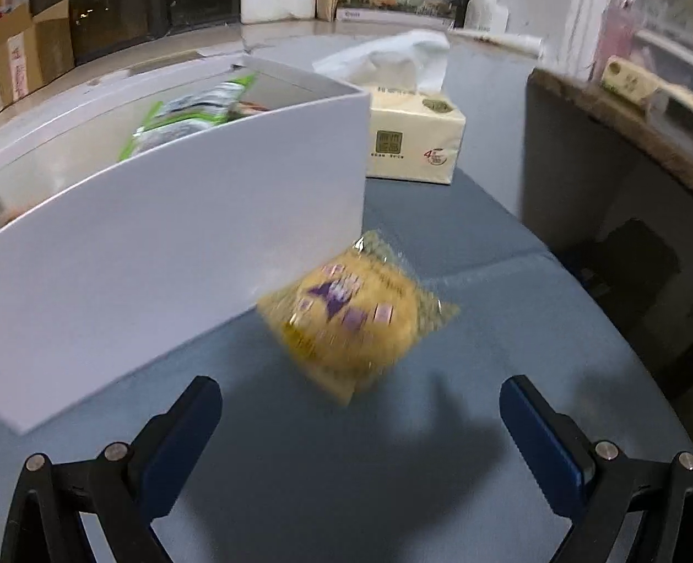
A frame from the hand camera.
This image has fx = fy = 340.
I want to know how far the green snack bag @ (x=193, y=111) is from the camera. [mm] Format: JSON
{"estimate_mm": 182}
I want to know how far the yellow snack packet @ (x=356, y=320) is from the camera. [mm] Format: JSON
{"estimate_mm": 184}
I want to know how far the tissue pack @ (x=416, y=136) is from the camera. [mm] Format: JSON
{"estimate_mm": 281}
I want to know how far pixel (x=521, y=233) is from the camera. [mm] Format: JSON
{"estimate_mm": 277}
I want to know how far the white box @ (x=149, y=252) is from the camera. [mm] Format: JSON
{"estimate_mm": 135}
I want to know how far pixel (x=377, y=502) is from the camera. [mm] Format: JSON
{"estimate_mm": 133}
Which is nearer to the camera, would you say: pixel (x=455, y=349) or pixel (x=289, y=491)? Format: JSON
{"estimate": "pixel (x=289, y=491)"}
